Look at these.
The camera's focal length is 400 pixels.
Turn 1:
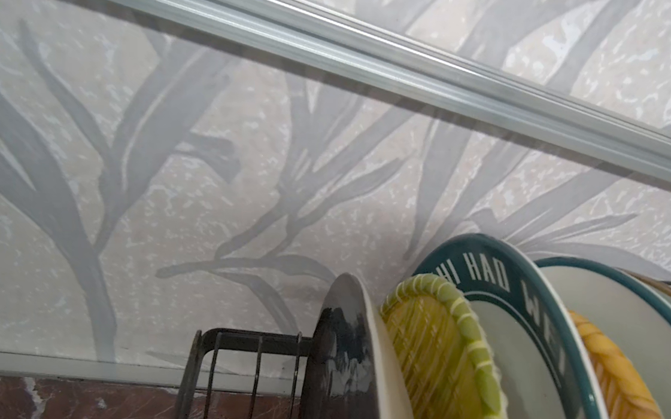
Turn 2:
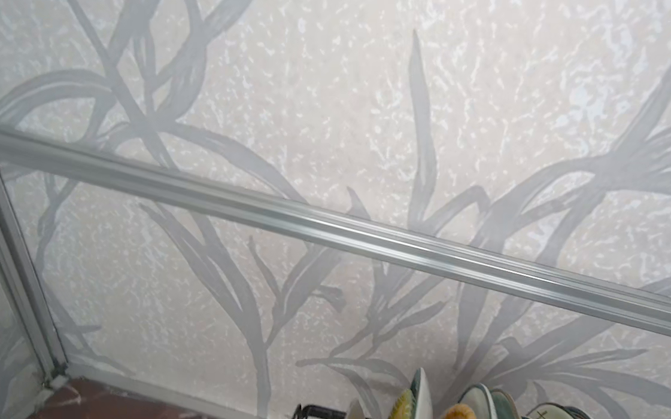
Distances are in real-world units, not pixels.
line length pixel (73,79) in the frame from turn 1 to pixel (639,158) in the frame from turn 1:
0.438 metres.
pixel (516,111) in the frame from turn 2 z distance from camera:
0.400 metres.
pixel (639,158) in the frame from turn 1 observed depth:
0.306 metres.
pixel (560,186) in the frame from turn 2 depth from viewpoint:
0.409 metres.
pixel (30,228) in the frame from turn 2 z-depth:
0.700 metres.
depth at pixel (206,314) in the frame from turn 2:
0.660 metres.
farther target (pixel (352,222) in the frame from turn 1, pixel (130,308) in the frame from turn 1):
Pixel (130,308) in the frame from turn 1.
